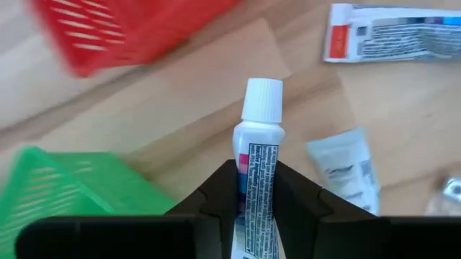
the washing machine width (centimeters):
Washing machine not visible.
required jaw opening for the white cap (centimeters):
1.6
